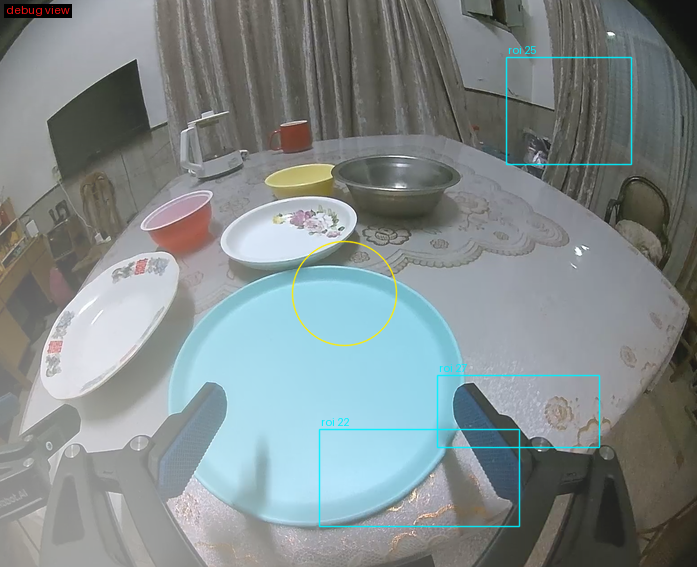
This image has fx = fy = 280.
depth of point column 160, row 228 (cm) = 28.2
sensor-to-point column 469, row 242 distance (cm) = 30.0
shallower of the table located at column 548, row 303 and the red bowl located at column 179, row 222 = table
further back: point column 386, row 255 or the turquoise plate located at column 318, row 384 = point column 386, row 255
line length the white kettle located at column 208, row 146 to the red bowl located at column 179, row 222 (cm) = 42.4
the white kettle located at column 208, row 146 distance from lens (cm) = 57.8
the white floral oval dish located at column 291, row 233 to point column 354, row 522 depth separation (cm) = 21.7
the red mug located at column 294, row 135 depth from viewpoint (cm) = 68.1
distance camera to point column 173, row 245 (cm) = 31.2
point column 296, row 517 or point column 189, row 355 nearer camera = point column 296, row 517
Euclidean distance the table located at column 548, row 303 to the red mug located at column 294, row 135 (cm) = 71.7
